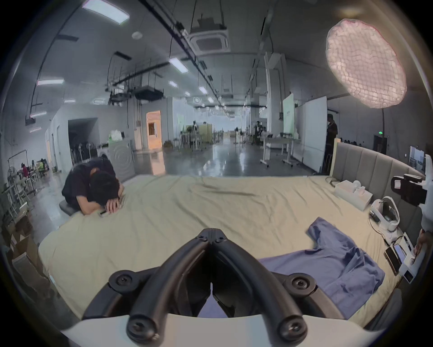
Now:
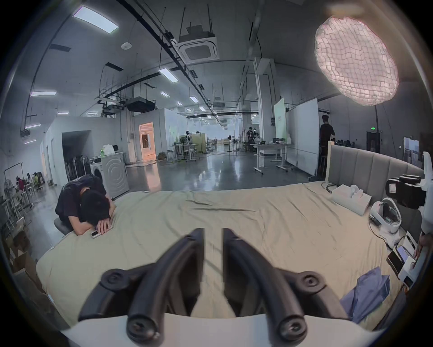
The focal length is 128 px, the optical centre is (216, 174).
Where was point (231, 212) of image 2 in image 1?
[240, 195]
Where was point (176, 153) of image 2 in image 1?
[183, 142]
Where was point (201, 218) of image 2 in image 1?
[211, 200]
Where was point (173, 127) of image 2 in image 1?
[180, 116]
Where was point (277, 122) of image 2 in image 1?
[286, 117]
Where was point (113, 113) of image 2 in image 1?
[120, 100]
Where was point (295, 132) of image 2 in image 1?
[302, 128]
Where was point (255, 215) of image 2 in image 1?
[262, 200]
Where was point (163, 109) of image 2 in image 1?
[171, 98]
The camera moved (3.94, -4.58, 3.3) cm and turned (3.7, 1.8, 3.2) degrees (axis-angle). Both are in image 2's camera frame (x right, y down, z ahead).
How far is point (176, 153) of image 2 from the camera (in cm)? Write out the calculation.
Same point in image 1: (183, 142)
Lens distortion: small
Corrected for the turn = (183, 142) rotated by (-3.7, -1.8, -3.2) degrees = (178, 152)
Parallax in x = 178 − 176 = 2 px, too small to triangulate
Depth by eye ≈ 660.7 cm
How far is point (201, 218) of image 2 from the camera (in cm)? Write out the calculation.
Same point in image 1: (211, 200)
Lens distortion: small
Corrected for the turn = (211, 200) rotated by (-3.7, -1.8, -3.2) degrees = (209, 209)
Parallax in y = 209 − 218 = -9 px, too small to triangulate
Depth by eye ≈ 65.2 cm
